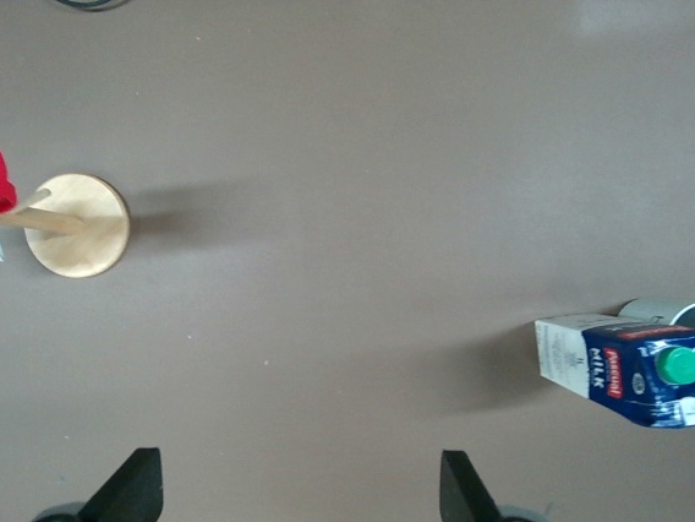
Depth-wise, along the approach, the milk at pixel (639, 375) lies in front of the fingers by 9 inches.
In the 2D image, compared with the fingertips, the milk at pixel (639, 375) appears higher.
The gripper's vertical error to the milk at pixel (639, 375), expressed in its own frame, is 1 inch down.
